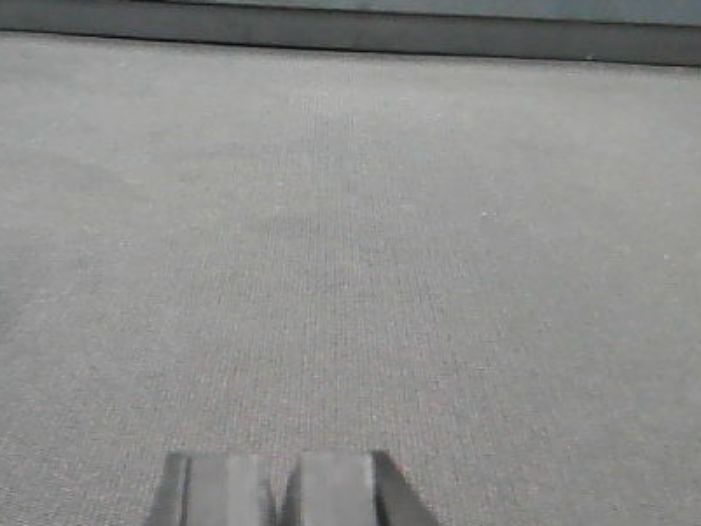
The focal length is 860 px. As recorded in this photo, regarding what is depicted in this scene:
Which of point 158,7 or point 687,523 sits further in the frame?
point 158,7

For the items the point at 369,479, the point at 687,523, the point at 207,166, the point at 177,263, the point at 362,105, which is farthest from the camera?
the point at 362,105

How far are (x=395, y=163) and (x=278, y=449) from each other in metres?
0.347

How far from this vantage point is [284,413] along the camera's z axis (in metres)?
0.366

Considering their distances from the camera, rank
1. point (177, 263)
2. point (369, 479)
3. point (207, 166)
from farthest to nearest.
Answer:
point (207, 166) → point (177, 263) → point (369, 479)

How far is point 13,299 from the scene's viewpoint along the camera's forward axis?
426 mm

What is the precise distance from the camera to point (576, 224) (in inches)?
22.37

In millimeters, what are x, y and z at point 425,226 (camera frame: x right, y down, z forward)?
(48, -24, 555)

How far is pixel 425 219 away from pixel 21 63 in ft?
1.599

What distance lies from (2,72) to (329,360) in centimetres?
55.0

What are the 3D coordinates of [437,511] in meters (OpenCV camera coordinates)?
(0.034, 0.097, 0.338)

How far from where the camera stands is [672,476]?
0.349 meters

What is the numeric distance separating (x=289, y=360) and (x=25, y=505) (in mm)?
144

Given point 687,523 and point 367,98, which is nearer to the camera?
point 687,523

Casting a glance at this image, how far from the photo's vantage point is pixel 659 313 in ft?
1.548

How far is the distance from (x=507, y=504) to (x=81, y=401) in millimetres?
179

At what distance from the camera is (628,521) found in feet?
1.055

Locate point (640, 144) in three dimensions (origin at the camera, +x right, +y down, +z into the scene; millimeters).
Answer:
(230, -95, 709)

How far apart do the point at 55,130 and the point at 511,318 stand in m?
0.403

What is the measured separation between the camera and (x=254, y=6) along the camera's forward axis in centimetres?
90.5

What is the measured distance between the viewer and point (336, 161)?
2.123 feet

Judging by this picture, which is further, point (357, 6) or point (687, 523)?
point (357, 6)

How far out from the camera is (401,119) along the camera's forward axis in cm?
73.4
